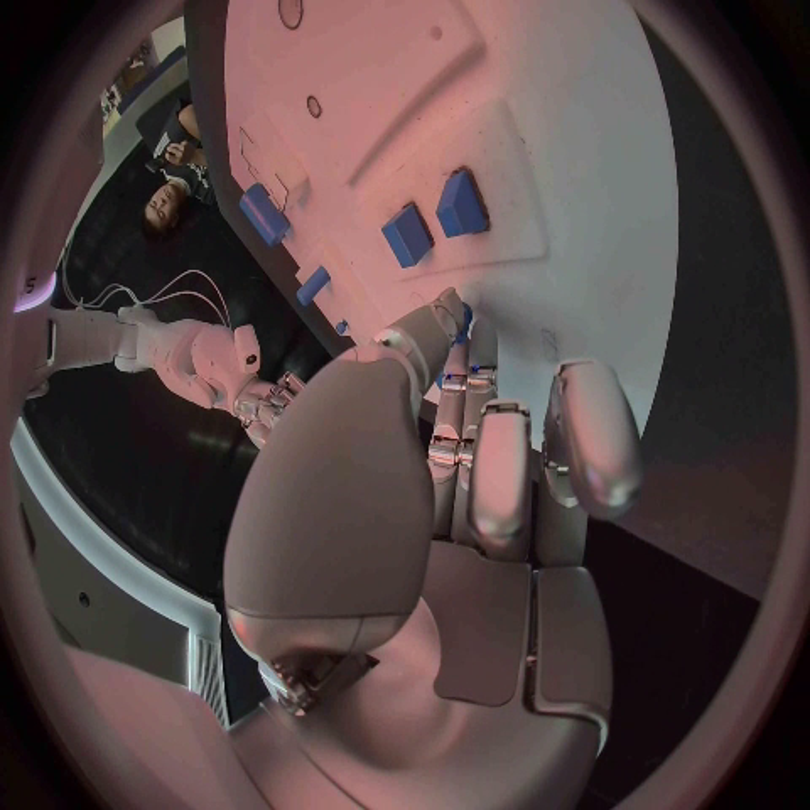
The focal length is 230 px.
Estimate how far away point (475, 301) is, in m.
0.137
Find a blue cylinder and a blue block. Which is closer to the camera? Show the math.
Blue cylinder: at (319, 279), depth ≈ 21.8 cm
Blue block: at (405, 235), depth ≈ 10.6 cm
Comparison: 10.6 < 21.8
Closer to the camera: blue block
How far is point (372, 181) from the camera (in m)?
0.117
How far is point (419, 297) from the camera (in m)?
0.176
